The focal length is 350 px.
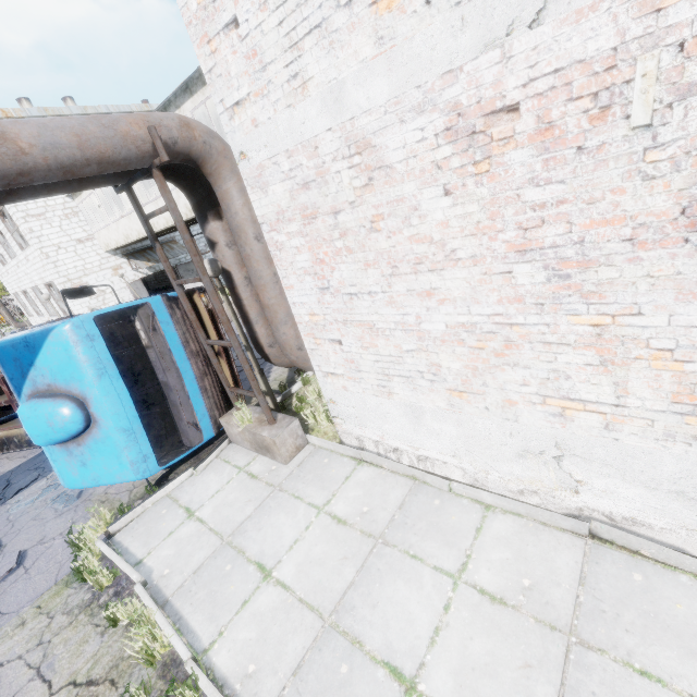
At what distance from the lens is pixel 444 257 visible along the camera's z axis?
3256 millimetres

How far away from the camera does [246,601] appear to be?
4043mm

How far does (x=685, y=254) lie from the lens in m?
2.26

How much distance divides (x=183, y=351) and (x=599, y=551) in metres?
6.65

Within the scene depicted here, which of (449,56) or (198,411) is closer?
(449,56)

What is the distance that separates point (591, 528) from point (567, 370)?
1.84m

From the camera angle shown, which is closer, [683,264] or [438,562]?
[683,264]

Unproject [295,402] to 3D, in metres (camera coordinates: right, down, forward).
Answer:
(-1.18, 1.20, 7.79)

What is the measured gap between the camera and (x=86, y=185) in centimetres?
458

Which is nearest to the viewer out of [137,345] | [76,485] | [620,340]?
[620,340]

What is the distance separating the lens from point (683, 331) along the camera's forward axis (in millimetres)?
2463

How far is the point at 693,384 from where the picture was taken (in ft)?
8.48

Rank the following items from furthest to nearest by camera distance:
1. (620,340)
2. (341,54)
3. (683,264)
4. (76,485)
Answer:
1. (76,485)
2. (341,54)
3. (620,340)
4. (683,264)

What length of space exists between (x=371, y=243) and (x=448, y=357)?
148cm

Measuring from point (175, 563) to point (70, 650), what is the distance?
129 cm

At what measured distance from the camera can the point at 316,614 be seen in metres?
3.70

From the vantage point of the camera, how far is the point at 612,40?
200cm

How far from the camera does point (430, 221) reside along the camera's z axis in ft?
10.4

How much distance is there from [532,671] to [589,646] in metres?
0.53

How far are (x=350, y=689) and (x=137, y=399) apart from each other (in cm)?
643

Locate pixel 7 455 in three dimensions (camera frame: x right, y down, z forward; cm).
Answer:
(-945, 297, 965)

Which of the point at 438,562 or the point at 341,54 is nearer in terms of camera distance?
the point at 341,54

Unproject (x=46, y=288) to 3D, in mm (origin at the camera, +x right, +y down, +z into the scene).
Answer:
(-17859, -3572, 20594)
